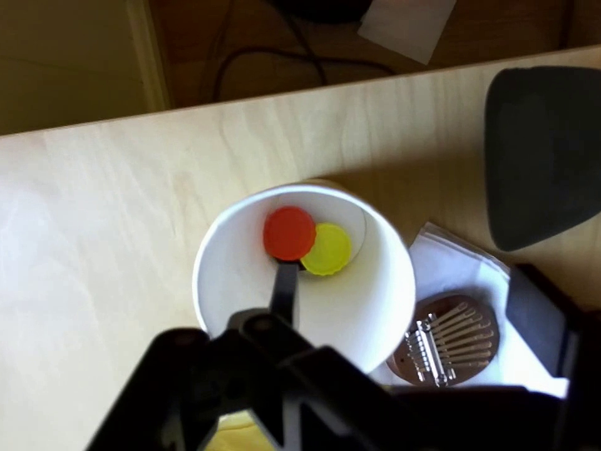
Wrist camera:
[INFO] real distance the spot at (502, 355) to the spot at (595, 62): 17.5 centimetres
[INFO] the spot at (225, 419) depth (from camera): 32.6 centimetres
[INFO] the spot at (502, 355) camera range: 26.9 centimetres
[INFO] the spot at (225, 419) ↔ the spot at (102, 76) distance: 64.4 centimetres
